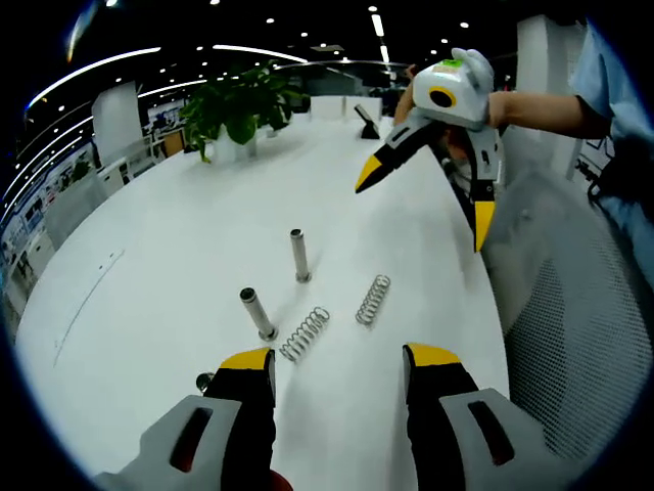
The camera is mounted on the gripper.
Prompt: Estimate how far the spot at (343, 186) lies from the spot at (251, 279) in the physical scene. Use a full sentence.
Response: The distance from the spot at (251, 279) to the spot at (343, 186) is 9.9 inches.

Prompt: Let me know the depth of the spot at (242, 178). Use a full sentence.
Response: From the viewpoint of this photo, the spot at (242, 178) is 17.7 inches away.

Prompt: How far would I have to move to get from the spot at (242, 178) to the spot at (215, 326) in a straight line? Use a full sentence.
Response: The straight-line distance between the spot at (242, 178) and the spot at (215, 326) is 14.6 inches.

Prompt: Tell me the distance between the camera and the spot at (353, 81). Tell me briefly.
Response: The depth of the spot at (353, 81) is 166.8 inches.

